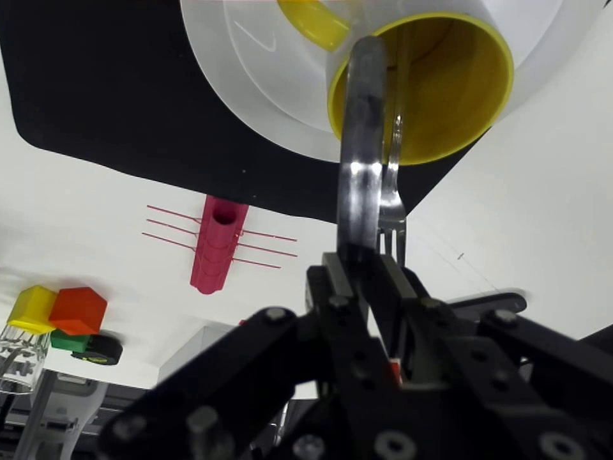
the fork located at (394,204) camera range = 23.8 cm.
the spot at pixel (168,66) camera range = 31.6 cm.
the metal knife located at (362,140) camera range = 16.0 cm.
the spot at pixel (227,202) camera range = 43.5 cm.
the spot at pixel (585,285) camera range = 56.3 cm.
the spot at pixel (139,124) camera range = 35.9 cm.
